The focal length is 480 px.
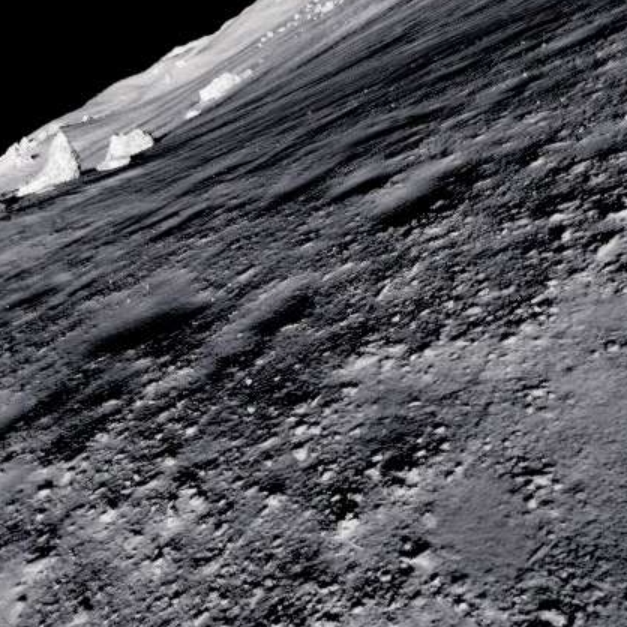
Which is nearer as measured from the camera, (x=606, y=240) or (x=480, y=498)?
(x=480, y=498)

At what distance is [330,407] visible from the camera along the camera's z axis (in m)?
2.28

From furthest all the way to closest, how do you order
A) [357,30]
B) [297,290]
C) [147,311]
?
[357,30] > [147,311] > [297,290]

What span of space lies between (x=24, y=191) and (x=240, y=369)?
2262 centimetres

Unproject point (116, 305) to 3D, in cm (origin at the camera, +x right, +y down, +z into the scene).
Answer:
(-209, -10, 485)

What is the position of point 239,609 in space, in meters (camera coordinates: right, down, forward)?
(-0.26, 0.97, 1.67)

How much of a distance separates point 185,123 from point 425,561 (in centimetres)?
6164

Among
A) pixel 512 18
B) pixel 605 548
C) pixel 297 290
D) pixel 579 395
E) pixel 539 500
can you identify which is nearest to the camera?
pixel 605 548

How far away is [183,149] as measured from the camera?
18.8 m

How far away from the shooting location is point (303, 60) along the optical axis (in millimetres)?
49169

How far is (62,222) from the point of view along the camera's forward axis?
12.0 m

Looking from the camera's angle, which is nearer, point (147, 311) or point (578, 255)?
point (578, 255)

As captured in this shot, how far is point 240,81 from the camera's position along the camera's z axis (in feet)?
223

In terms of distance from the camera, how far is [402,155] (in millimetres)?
4933

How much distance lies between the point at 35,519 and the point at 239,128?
54.3 ft

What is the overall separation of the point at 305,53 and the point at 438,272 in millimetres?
61264

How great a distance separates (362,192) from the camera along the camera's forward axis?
14.8 feet

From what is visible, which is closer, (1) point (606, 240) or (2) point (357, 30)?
(1) point (606, 240)

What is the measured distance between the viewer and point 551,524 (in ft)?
5.00

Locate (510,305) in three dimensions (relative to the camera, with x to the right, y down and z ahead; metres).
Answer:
(0.90, -0.05, 2.36)

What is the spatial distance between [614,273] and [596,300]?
7.8 inches

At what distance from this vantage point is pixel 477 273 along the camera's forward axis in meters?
2.68

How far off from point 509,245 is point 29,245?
1141 centimetres
